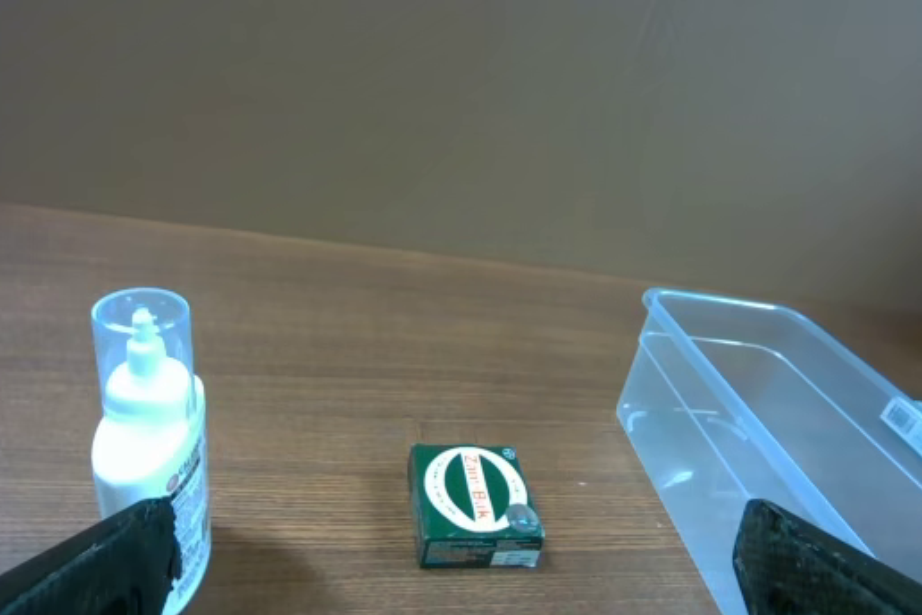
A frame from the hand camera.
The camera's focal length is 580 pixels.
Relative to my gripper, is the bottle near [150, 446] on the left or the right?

Left, as far as I can tell.

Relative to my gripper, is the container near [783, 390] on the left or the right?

Right, as far as I can tell.

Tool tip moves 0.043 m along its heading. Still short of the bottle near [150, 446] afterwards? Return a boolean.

true

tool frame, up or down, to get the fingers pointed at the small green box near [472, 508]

Move the gripper down.

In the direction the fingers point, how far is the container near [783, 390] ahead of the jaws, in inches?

Around 11.5 in forward.

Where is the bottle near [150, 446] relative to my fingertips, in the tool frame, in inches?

Go 4.1 in left, 2.0 in down and 3.4 in forward.

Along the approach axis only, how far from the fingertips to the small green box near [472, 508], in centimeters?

The small green box near [472, 508]: 15.3 cm.

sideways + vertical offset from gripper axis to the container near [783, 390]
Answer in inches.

Shift 9.4 in right and 6.3 in down.

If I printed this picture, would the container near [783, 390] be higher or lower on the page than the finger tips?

In the picture, the container near [783, 390] appears higher than the finger tips.

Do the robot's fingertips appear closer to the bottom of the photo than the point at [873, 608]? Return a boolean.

False.

